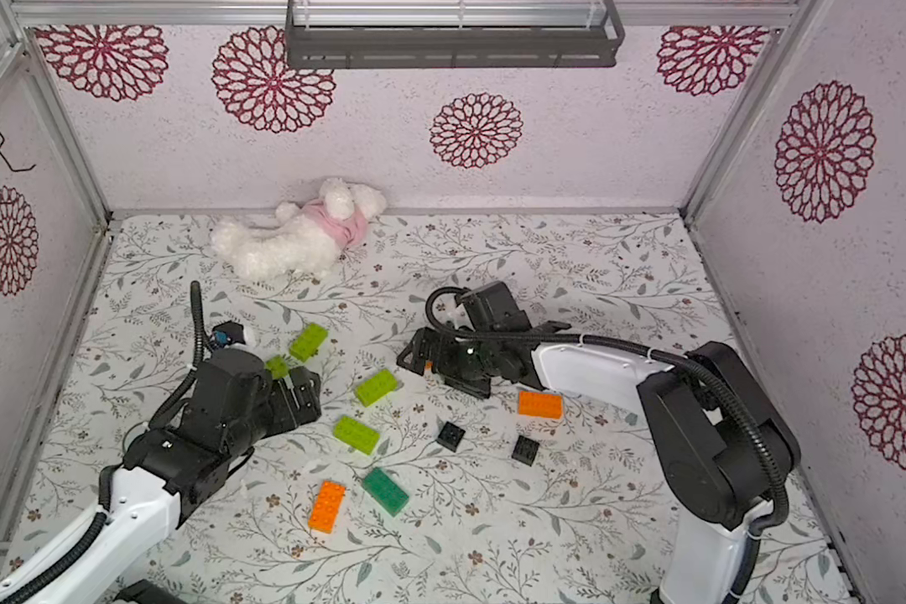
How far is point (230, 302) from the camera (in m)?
1.10
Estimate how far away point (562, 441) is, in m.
0.94
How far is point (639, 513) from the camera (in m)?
0.87
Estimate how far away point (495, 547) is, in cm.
83.9
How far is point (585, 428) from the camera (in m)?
0.95
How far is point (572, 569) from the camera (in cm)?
82.4
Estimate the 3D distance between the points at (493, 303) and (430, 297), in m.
0.11
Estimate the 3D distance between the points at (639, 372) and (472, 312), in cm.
26.9
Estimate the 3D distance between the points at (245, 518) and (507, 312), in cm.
45.9
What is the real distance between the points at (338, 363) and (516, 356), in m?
0.37
